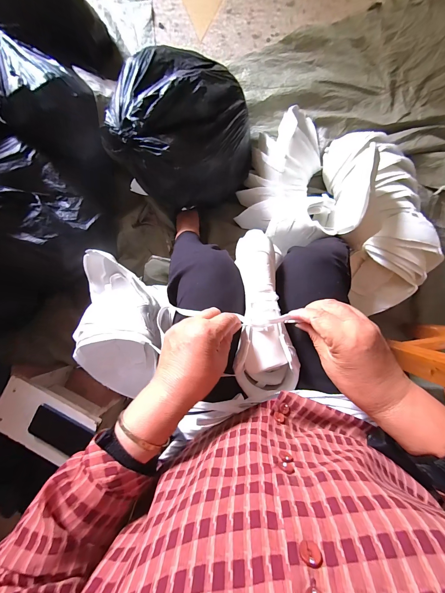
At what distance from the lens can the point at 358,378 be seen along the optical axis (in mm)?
257

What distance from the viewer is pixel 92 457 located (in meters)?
0.247

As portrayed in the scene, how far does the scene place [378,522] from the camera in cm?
16.4

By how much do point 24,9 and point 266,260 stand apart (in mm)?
1009

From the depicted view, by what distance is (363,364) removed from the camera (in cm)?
25.0

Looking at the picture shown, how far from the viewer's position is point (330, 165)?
72.9 centimetres

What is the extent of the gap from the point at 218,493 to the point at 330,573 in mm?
87

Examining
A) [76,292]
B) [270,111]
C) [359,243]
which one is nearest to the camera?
[359,243]

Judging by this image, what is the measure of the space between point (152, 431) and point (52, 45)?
1104 millimetres

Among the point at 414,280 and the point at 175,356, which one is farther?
the point at 414,280

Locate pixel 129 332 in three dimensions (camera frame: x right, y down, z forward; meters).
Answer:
(-0.174, 0.067, 0.464)

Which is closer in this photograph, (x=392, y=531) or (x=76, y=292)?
(x=392, y=531)

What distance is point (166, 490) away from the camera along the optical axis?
0.234 m

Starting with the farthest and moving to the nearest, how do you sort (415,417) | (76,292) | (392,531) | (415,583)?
1. (76,292)
2. (415,417)
3. (392,531)
4. (415,583)

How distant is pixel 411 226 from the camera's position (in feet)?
2.040

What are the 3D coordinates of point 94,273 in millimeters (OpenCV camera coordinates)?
(-316, -57, 613)

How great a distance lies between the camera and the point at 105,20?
870mm

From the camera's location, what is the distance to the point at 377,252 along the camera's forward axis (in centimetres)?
64.5

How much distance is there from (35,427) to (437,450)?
79.3 cm

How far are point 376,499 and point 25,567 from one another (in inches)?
11.25

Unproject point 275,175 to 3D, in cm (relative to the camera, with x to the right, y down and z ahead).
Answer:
(14.4, -33.0, 67.8)

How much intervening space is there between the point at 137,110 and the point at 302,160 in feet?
1.441

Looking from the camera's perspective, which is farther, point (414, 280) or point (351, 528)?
point (414, 280)
